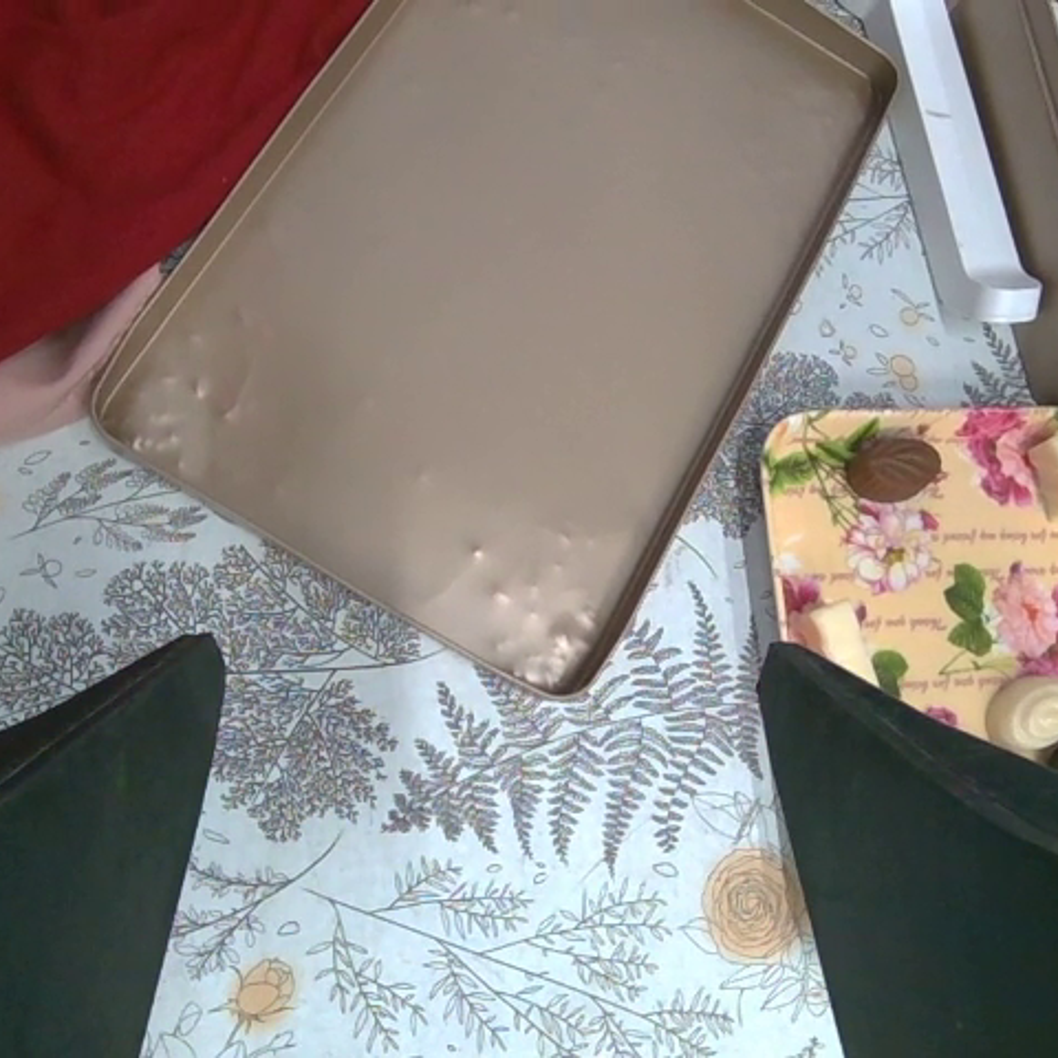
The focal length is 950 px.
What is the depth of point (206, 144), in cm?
34.8
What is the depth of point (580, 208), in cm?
38.5
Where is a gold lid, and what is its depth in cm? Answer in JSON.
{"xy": [497, 331], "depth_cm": 36.8}
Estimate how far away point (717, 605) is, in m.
0.363
